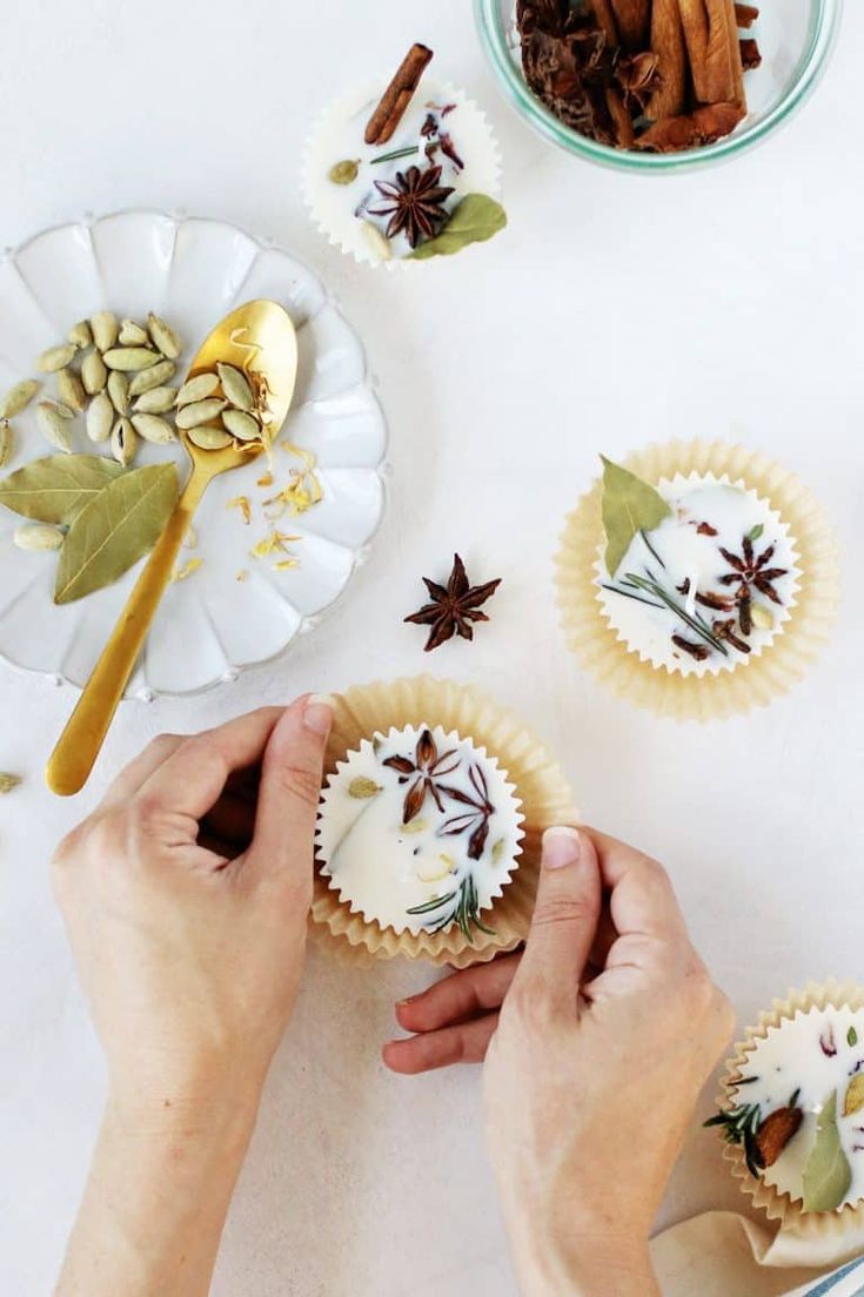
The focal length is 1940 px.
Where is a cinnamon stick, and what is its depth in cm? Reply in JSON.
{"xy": [691, 128], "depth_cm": 51.0}
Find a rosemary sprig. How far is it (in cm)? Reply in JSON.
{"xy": [675, 607], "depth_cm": 52.6}
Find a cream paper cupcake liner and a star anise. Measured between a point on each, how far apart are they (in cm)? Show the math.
Cream paper cupcake liner: pixel (745, 674), depth ~ 53.4 cm
Star anise: pixel (471, 813), depth ~ 51.9 cm
Offset across the image ~ 8.4 cm
Depth offset = 53.4 - 51.9 = 1.5 cm
Distance = sqrt(offset across the image**2 + depth offset**2) = sqrt(8.4**2 + 1.5**2) = 8.5 cm
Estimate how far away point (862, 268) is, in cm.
54.0
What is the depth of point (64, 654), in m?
0.53
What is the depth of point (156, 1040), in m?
0.50
